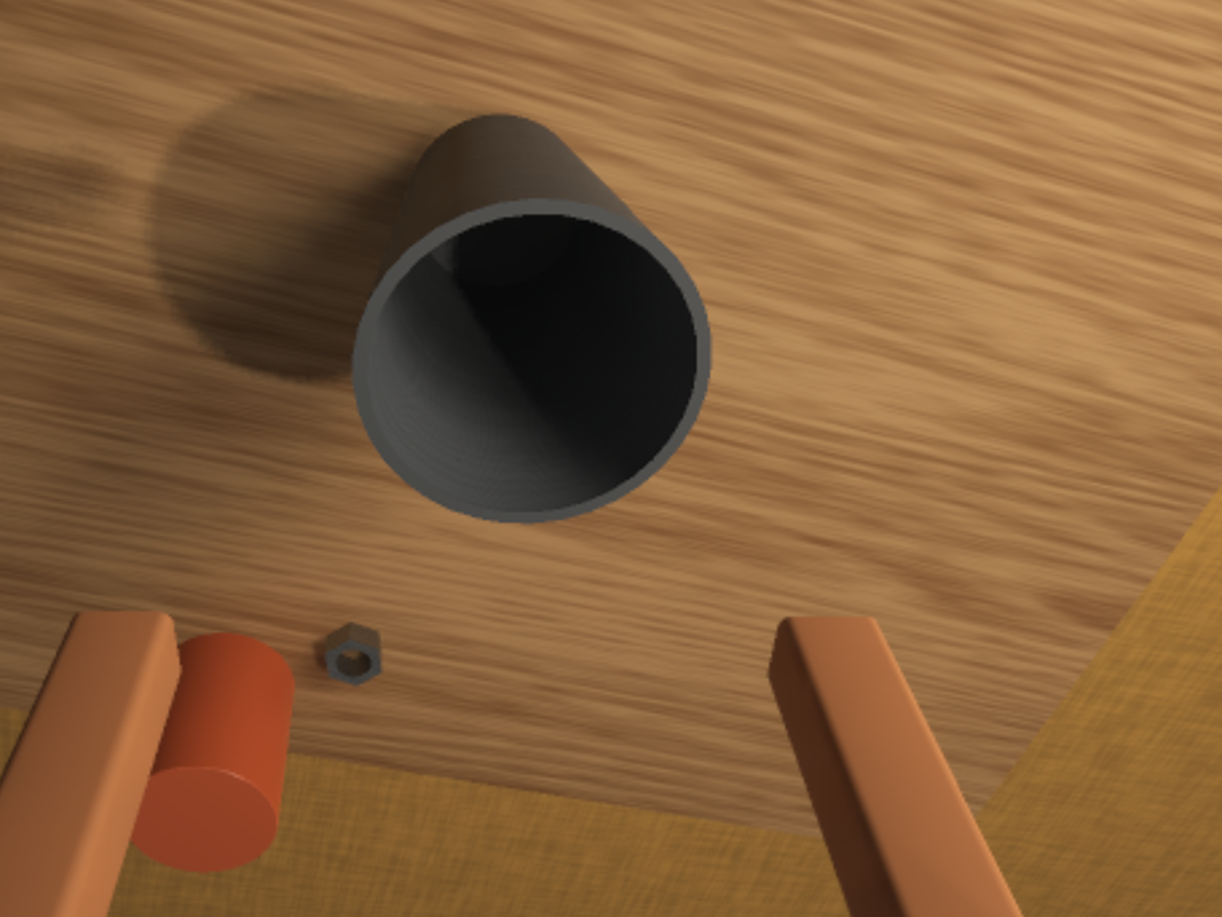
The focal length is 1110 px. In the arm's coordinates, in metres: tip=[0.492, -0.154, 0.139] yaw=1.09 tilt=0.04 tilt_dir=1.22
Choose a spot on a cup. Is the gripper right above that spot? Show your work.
Cup: at (526, 333)
Going straight down, the gripper lands at: (440, 202)
Gap right in the picture ~ 0.025 m
Gap up in the picture ~ -0.049 m
Picture right, in the arm's axes = (cos(yaw), sin(yaw)) = (cos(1.09), sin(1.09)) = (0.462, 0.887)
Picture up, in the arm's axes = (-sin(yaw), cos(yaw)) = (-0.887, 0.462)
Move = gap right * picture right + gap up * picture up = 0.025 * (0.462, 0.887) + (-0.049) * (-0.887, 0.462) = (0.055, 0.000) m
New position = tip + move = (0.492, -0.154) + (0.055, 0.000) = (0.547, -0.154) m
Length of the move = sqrt(0.055**2 + 0.000**2) = 0.055 m
Lined up (within 0.02 m)? 0.055 >= 0.02, so no
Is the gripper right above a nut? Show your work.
Nut: at (355, 666)
Going straight down, the gripper lands at: (440, 202)
Gap right in the picture ~ -0.029 m
Gap up in the picture ~ -0.195 m
Picture right, in the arm's axes = (cos(yaw), sin(yaw)) = (cos(1.09), sin(1.09)) = (0.462, 0.887)
Picture up, in the arm's axes = (-sin(yaw), cos(yaw)) = (-0.887, 0.462)
Move = gap right * picture right + gap up * picture up = -0.029 * (0.462, 0.887) + (-0.195) * (-0.887, 0.462) = (0.160, -0.116) m
New position = tip + move = (0.492, -0.154) + (0.160, -0.116) = (0.652, -0.270) m
Length of the move = sqrt(0.160**2 + (-0.116)**2) = 0.198 m
Lined up (within 0.02 m)? 0.198 >= 0.02, so no
